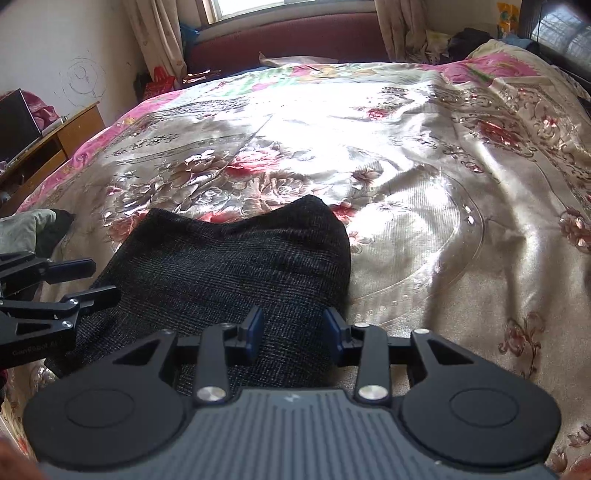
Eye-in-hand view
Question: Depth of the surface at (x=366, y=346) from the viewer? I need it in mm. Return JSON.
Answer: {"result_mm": 80}

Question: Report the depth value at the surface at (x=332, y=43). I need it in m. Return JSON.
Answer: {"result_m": 1.606}

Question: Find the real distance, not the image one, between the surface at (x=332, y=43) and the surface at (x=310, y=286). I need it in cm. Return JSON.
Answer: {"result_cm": 211.9}

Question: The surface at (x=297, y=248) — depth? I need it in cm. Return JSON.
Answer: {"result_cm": 21.6}

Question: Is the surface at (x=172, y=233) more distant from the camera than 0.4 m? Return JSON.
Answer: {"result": false}

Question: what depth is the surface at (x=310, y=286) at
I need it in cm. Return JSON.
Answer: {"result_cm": 19.3}

